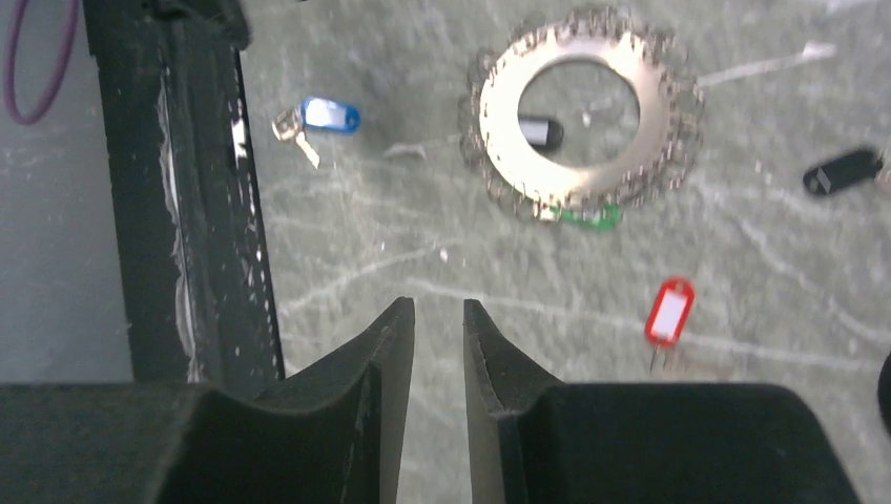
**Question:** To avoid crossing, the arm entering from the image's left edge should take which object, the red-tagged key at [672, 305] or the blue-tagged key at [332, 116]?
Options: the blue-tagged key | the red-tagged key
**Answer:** the blue-tagged key

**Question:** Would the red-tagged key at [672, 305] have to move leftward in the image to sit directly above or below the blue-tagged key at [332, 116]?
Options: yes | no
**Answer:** yes

